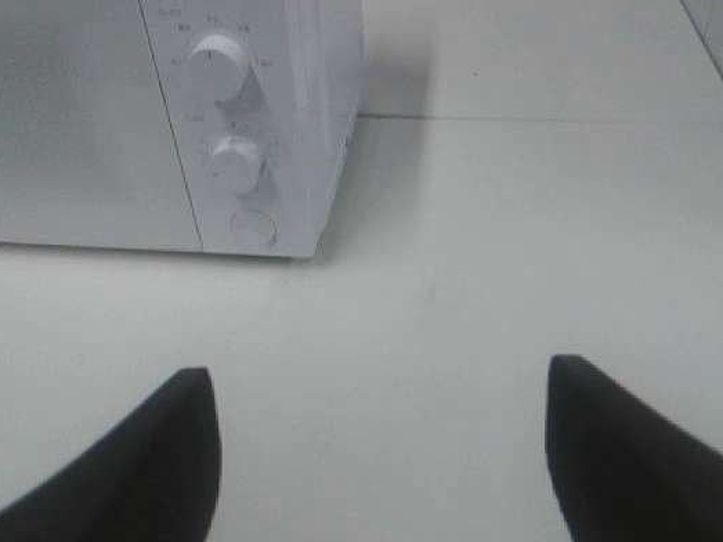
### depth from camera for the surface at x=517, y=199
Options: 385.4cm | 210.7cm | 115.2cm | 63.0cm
63.0cm

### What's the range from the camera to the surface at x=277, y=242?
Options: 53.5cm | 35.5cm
53.5cm

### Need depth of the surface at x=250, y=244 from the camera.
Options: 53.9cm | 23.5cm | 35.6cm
53.9cm

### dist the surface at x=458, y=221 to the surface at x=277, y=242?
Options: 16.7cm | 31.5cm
16.7cm

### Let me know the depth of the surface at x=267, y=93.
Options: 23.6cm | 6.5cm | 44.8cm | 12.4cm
44.8cm

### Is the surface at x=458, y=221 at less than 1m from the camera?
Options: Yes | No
Yes

